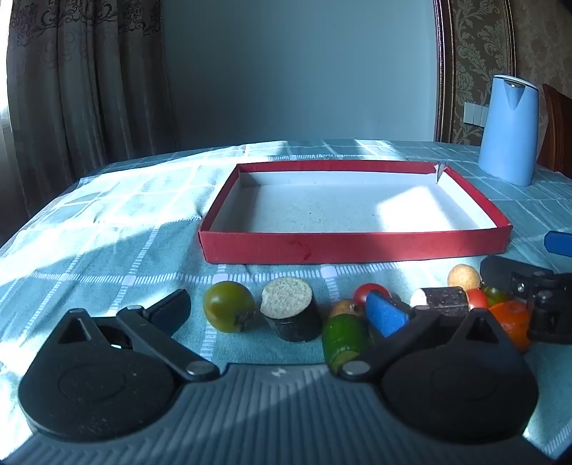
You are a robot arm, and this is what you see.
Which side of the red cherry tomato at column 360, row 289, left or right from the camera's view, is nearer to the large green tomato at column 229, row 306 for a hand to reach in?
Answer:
Left.
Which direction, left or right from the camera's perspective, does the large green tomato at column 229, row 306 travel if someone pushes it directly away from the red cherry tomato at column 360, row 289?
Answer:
Left.
